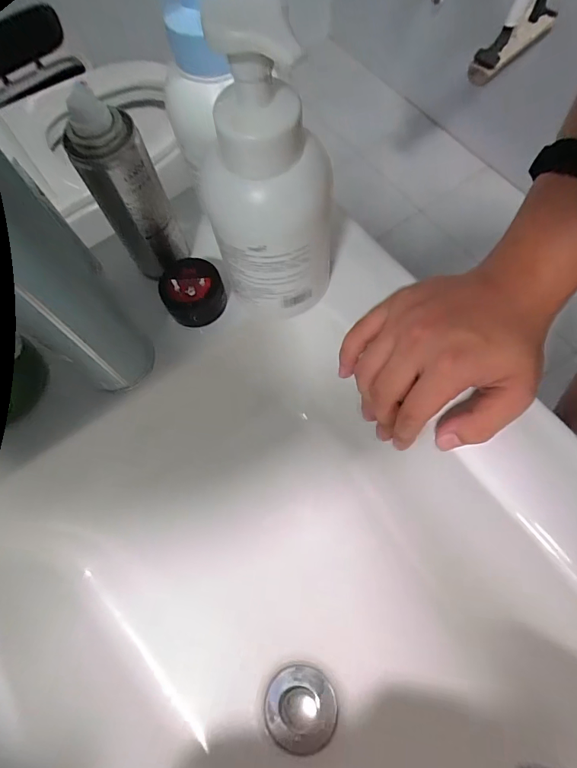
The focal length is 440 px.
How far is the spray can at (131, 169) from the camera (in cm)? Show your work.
Edge pixels: (72, 88), (175, 262)
Actual span ≈ 13.6 cm
Apparent span = √((175 - 72)² + (262 - 88)²) = 202 px
Distance from the camera = focal length · actual span / apparent span = 440 · 13.6 / 202 = 29.6 cm
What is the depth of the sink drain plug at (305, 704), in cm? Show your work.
Edge pixels: (300, 662), (300, 756)
Actual span ≈ 8.0 cm
Apparent span = 756 - 662 = 94 px
Distance from the camera = focal length · actual span / apparent span = 440 · 8.0 / 94 = 37.4 cm
